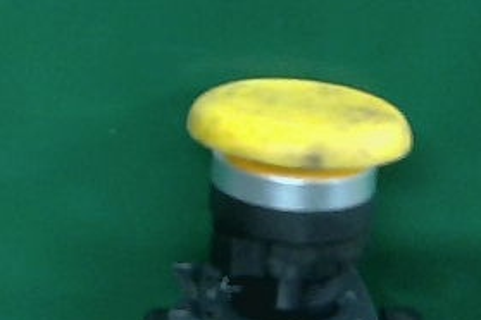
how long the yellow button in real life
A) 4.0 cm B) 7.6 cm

A

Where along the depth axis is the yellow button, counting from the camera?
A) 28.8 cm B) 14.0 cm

B

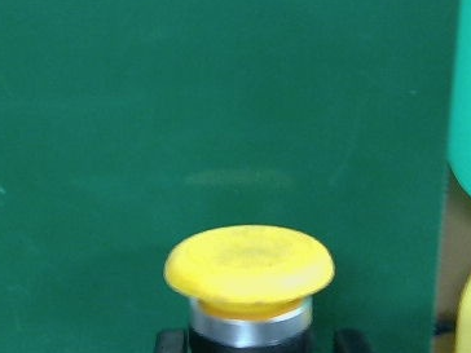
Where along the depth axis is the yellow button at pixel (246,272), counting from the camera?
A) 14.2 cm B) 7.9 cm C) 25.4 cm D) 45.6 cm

A

